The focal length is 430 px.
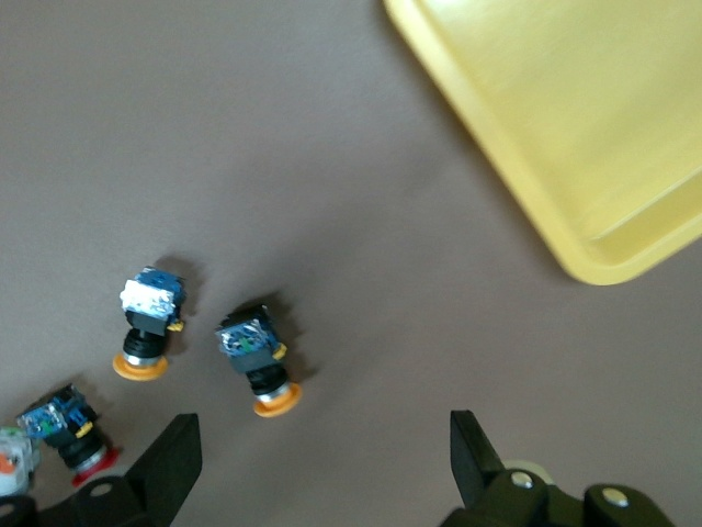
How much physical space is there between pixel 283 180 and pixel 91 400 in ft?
0.843

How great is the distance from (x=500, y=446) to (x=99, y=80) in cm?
42.2

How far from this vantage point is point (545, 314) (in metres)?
0.331

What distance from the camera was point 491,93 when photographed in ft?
0.909

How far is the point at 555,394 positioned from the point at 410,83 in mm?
276

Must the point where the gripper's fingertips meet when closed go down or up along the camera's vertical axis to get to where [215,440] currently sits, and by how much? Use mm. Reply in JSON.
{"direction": "down", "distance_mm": 96}

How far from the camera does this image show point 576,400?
35.9 centimetres

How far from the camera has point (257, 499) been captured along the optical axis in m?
0.399

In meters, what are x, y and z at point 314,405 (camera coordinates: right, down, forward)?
(-0.034, 0.120, 0.362)

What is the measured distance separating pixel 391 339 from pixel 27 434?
0.302 m

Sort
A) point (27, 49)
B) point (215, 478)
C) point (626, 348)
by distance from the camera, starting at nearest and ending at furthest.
point (27, 49)
point (626, 348)
point (215, 478)

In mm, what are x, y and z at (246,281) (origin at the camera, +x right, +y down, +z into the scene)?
(-82, 12, 324)

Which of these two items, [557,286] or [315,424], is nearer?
[557,286]

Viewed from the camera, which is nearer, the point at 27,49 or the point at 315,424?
the point at 27,49

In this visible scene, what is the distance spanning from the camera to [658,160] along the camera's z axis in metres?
0.291

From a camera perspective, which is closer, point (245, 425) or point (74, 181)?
point (74, 181)

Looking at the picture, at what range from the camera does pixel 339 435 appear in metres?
0.372

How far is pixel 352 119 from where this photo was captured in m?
0.283

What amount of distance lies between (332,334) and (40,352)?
24.2 cm

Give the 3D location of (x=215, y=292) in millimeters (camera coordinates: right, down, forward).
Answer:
(-106, 21, 327)

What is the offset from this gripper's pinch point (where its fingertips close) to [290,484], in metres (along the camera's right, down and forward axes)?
(-0.048, 0.144, 0.229)

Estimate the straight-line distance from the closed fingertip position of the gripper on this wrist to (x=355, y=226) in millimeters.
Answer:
169

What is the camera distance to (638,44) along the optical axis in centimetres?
26.7

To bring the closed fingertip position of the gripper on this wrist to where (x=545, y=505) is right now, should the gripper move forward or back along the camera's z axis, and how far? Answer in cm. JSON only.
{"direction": "back", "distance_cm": 6.7}

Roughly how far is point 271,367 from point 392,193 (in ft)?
0.514

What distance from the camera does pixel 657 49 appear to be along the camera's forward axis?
0.268 metres

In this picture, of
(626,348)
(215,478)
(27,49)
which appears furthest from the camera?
(215,478)
